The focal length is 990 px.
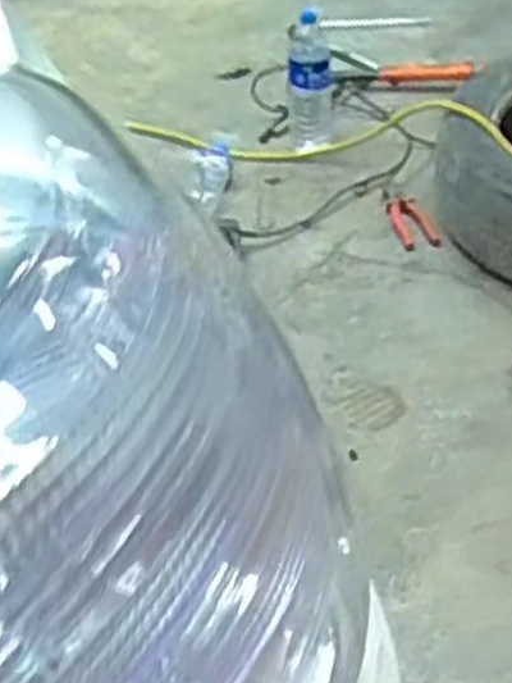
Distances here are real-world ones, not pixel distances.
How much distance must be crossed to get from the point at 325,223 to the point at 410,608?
30.40 inches

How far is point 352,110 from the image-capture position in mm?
1900

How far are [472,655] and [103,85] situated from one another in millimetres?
1469

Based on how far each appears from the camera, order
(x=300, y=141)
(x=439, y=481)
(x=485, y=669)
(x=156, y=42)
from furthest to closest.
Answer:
1. (x=156, y=42)
2. (x=300, y=141)
3. (x=439, y=481)
4. (x=485, y=669)

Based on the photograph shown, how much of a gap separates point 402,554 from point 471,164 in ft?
2.10

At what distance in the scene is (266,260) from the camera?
160.2 centimetres

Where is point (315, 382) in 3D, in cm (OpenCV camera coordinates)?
(8.5, 5.9, 140.5)

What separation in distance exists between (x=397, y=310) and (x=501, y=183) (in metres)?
0.24

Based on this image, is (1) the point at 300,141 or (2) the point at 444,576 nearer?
(2) the point at 444,576

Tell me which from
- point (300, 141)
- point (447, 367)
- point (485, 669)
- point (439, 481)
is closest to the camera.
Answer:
point (485, 669)

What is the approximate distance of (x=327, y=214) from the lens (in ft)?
5.67

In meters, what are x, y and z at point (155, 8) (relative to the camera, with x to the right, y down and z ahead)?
(-0.212, -0.720, 2.350)

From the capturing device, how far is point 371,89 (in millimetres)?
2010

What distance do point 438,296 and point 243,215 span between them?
1.204 ft

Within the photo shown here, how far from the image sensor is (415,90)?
2007 mm

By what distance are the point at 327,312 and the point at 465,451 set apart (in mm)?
322

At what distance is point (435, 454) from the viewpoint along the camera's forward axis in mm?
1284

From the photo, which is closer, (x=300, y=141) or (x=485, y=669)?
(x=485, y=669)

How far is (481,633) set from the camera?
108.0 centimetres

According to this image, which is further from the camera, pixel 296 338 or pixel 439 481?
pixel 296 338

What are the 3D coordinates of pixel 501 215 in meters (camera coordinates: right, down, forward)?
(0.372, -0.188, 1.514)

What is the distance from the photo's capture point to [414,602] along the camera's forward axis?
3.678 feet

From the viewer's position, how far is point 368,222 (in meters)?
1.71
